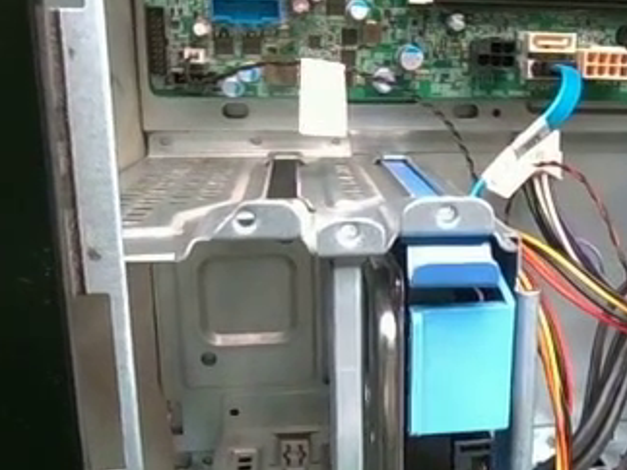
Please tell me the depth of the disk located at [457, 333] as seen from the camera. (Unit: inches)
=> 5.8 in
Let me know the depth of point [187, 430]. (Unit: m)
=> 0.313 m
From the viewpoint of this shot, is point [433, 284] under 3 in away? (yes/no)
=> no
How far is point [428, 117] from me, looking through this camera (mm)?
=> 283 mm
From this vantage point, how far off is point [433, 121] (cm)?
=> 28.4 cm
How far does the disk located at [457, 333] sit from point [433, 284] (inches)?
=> 0.5 in
